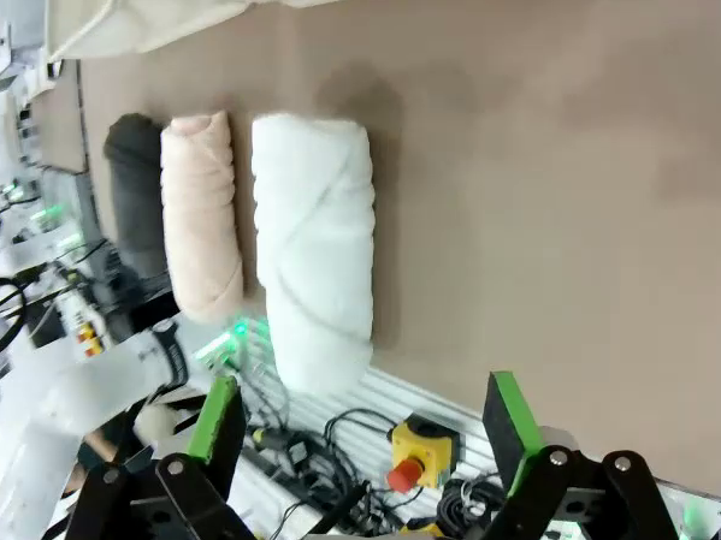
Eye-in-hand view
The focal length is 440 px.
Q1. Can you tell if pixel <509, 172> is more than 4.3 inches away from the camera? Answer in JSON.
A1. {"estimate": true}

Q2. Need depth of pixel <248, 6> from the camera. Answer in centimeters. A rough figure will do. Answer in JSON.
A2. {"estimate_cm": 34}

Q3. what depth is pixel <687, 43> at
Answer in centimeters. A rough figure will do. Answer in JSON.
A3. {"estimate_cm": 16}

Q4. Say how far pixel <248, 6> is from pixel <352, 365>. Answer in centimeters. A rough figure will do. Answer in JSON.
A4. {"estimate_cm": 33}

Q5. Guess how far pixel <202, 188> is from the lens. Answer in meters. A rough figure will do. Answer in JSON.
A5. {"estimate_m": 0.39}

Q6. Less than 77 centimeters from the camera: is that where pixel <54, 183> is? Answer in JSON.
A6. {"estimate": false}

